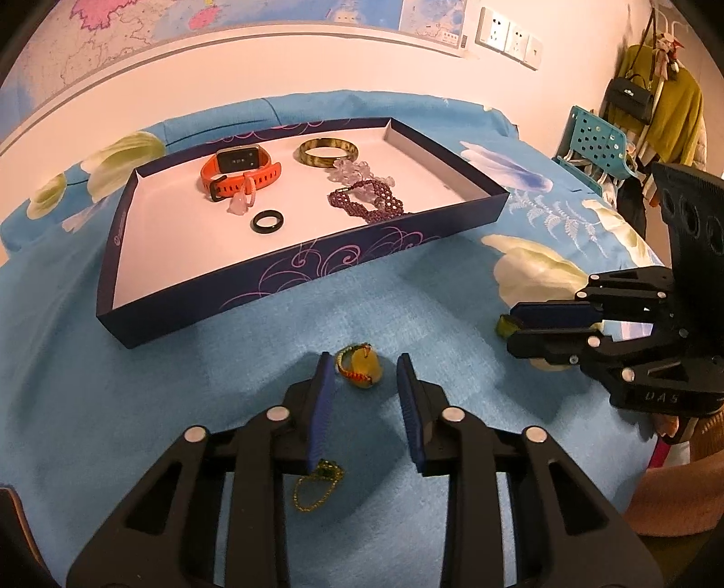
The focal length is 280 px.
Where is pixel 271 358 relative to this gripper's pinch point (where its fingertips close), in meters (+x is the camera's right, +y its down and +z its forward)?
(-0.044, -0.003, -0.004)

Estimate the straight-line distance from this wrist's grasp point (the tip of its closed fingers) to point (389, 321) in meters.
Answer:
0.029

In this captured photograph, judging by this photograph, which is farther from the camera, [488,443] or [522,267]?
[522,267]

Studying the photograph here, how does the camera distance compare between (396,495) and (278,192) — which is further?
(278,192)

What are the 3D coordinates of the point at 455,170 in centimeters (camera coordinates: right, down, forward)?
(9.0, -12.0, 24.5)

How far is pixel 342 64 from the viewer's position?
29.7 cm

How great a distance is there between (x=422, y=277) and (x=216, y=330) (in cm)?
12.4

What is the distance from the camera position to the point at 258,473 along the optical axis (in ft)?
0.178

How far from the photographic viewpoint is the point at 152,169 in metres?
0.193

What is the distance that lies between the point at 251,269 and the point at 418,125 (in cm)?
39.6

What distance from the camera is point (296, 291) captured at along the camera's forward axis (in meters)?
0.152

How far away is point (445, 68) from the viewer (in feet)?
1.186

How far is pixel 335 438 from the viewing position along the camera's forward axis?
10.7cm

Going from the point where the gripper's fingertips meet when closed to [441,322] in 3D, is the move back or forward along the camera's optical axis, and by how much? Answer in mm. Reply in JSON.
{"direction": "forward", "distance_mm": 21}

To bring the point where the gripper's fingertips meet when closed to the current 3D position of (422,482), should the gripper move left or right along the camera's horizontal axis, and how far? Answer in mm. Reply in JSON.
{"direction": "right", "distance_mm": 26}

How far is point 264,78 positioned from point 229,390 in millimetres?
363

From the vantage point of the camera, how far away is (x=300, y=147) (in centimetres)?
25.1

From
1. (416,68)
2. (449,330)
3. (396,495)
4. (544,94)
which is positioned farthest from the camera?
(544,94)

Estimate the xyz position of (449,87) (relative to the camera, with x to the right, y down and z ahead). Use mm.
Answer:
(159, -381, 398)

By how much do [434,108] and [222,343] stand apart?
48.0 cm

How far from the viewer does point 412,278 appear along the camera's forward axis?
0.169m

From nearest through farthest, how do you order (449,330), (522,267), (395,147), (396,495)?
(396,495) → (449,330) → (522,267) → (395,147)

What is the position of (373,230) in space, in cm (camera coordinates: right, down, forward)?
(0.6, -3.4, 15.2)

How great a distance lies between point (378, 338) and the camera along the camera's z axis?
14.1 cm

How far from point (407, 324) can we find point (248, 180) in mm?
162

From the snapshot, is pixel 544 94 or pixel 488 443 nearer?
pixel 488 443

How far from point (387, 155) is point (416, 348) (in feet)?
0.743
